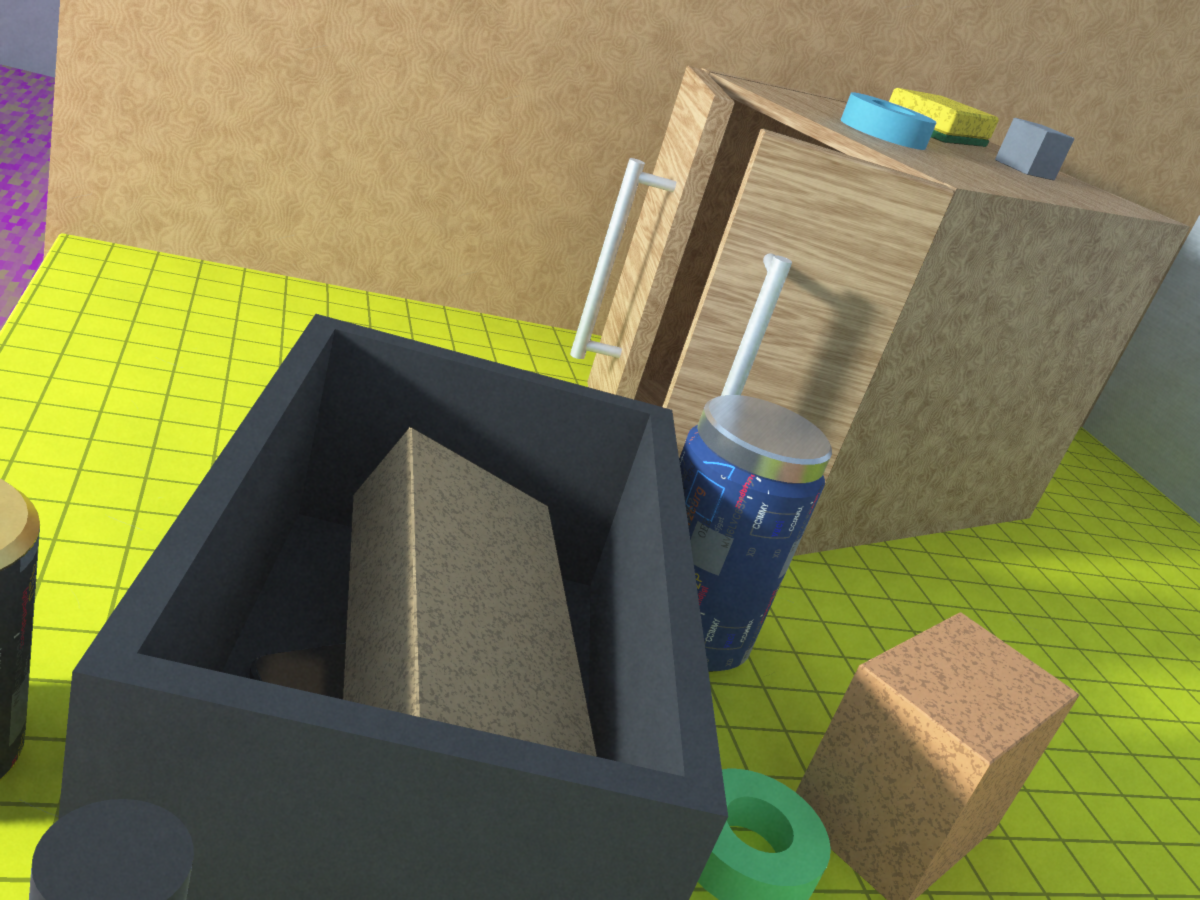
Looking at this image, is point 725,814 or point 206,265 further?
point 206,265

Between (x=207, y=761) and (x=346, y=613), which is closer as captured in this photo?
(x=207, y=761)

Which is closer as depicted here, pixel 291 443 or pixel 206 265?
pixel 291 443

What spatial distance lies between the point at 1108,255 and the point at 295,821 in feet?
2.232

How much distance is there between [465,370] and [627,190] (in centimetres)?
22.7

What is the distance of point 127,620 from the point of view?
0.338 metres

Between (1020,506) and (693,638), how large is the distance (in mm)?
588

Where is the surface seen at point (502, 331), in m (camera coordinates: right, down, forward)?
(-0.086, -0.104, 0.960)

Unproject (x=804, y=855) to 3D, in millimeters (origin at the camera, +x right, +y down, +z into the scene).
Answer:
(90, 178, 478)

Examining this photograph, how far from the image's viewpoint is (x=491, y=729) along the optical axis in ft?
1.344

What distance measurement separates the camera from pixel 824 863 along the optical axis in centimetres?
47.7

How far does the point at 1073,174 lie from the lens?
3.423 ft

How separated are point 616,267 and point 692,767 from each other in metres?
0.690

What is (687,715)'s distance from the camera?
14.82 inches

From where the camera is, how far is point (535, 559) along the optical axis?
53.2 centimetres

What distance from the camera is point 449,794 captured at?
335 mm

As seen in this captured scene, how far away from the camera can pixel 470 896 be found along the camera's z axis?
0.355 m
